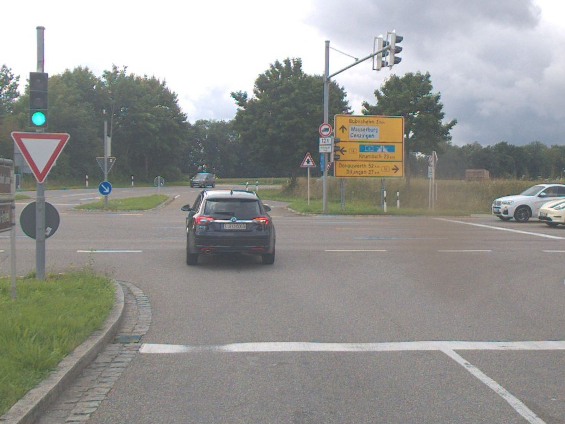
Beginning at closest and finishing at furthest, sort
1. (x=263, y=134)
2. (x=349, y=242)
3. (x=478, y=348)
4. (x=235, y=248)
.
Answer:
(x=478, y=348)
(x=235, y=248)
(x=349, y=242)
(x=263, y=134)

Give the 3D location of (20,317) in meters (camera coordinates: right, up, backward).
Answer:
(-2.66, -1.02, -8.45)

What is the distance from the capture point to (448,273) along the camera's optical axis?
15.9m

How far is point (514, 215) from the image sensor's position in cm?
3416

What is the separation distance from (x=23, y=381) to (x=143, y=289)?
6.73 meters

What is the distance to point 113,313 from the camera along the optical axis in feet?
31.9

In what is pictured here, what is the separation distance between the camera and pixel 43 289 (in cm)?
1121

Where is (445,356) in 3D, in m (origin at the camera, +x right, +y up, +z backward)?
(1.60, -1.36, -7.87)

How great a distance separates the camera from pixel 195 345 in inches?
337

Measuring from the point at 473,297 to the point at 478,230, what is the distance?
52.5 ft

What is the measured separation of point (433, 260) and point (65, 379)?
1300 cm

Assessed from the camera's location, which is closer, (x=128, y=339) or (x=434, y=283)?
(x=128, y=339)

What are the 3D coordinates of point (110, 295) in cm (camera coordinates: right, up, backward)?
(-230, -106, -1106)

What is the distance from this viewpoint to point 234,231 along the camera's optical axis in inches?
618

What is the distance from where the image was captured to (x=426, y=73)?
5480 cm

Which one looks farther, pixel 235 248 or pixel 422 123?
pixel 422 123

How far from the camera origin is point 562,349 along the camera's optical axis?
8.25 m

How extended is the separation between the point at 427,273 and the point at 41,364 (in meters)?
10.4

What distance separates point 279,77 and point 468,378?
62633 mm

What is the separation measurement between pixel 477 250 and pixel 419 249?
158 centimetres

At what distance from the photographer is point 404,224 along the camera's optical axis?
30.3m

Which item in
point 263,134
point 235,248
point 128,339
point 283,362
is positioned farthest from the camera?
point 263,134

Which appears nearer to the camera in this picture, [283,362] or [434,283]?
[283,362]
